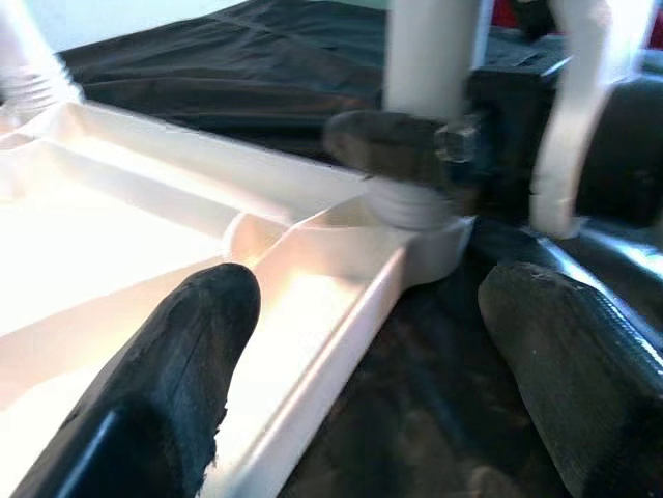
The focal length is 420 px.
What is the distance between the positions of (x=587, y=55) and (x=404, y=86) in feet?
0.21

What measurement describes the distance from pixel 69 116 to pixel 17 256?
13.7cm

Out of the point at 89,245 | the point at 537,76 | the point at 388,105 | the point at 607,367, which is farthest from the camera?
the point at 89,245

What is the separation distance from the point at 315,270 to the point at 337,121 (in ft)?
0.23

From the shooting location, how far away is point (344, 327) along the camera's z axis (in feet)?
0.49

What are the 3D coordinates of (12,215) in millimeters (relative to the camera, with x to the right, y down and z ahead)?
(-200, -21, 260)

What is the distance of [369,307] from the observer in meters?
0.17

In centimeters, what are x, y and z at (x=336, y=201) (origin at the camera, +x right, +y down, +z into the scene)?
(0.0, -2.4, 21.8)

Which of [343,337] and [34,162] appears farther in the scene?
[34,162]

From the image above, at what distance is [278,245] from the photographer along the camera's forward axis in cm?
18.4

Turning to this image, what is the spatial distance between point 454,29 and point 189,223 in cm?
16.8

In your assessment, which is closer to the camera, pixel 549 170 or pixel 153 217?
pixel 549 170

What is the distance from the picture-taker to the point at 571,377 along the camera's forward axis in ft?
0.23

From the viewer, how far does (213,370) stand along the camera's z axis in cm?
7.5

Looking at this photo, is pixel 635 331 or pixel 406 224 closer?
pixel 635 331

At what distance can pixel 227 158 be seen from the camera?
0.849 ft

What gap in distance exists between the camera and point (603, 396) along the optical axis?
2.47 inches

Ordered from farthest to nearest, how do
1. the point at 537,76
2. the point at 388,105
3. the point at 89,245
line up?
the point at 89,245 → the point at 388,105 → the point at 537,76

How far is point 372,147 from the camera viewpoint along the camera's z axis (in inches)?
6.36

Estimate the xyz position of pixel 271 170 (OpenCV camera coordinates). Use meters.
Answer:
(-0.036, -0.045, 0.243)

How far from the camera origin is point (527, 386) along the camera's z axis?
0.08m

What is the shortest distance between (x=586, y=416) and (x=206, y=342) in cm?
6.2

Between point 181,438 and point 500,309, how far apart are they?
6.9 centimetres
